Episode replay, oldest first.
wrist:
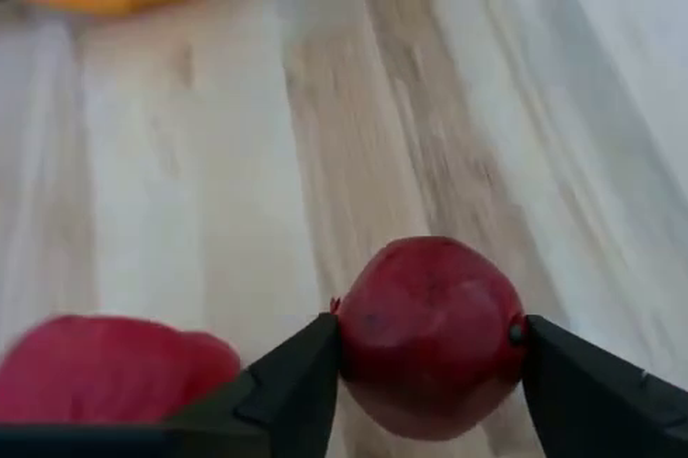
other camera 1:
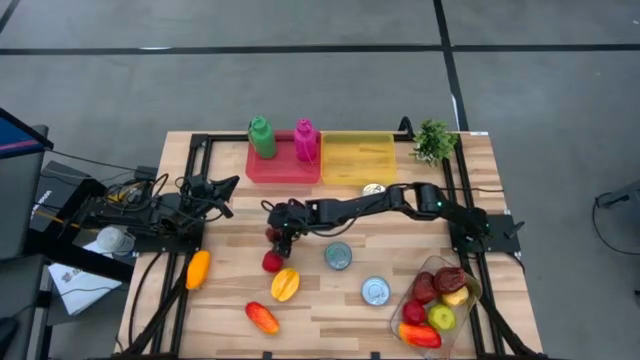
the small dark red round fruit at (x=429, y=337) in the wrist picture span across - 4.3 cm
